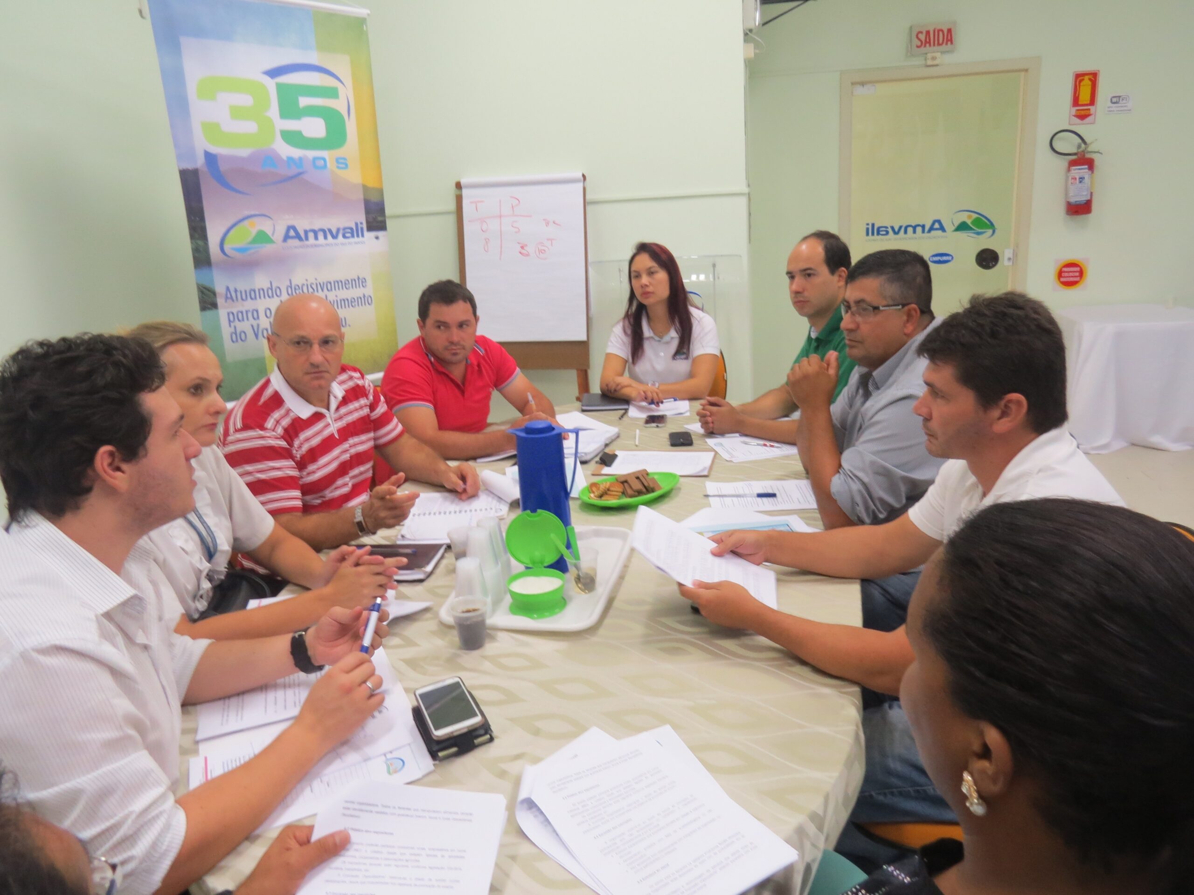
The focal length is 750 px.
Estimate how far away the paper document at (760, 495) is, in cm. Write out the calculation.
Edge pixels: (707, 496), (813, 493)
Real size ≈ 28.8 cm
Apparent size = sqrt((813 - 707)^2 + (496 - 493)^2) = 106 px
Depth = focal length * real size / apparent size = 750 * 28.8 / 106 = 203.8 cm
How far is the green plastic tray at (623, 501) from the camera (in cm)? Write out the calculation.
Edge pixels: (578, 492), (678, 483)
Real size ≈ 26.9 cm
Apparent size = sqrt((678 - 578)^2 + (492 - 483)^2) = 100 px
Depth = focal length * real size / apparent size = 750 * 26.9 / 100 = 201.8 cm
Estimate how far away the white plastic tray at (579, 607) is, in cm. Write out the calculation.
Edge pixels: (448, 624), (623, 528)
Real size ≈ 39.4 cm
Apparent size = sqrt((623 - 448)^2 + (624 - 528)^2) = 200 px
Depth = focal length * real size / apparent size = 750 * 39.4 / 200 = 147.8 cm
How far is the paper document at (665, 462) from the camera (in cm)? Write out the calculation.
Edge pixels: (613, 462), (711, 464)
Real size ≈ 30.8 cm
Apparent size = sqrt((711 - 613)^2 + (464 - 462)^2) = 98 px
Depth = focal length * real size / apparent size = 750 * 30.8 / 98 = 235.7 cm
